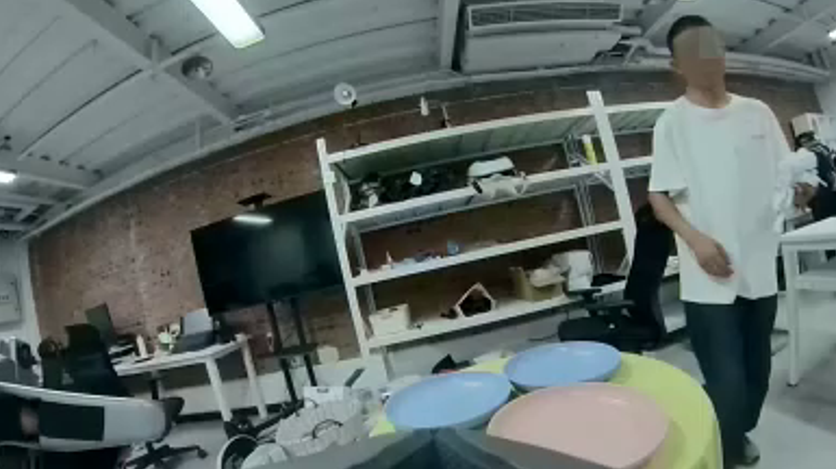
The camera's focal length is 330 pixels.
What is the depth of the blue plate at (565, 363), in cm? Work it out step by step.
Actual size ≈ 24.4 cm
Opposite edges: (507, 371), (619, 357)
Size in the image = √((619 − 507)² + (371 − 357)²) = 113 px
Distance from the camera = focal length × actual size / size in the image = 330 × 24.4 / 113 = 71.3 cm
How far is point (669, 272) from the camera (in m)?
2.153
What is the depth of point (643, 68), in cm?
268.9
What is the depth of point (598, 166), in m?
2.110
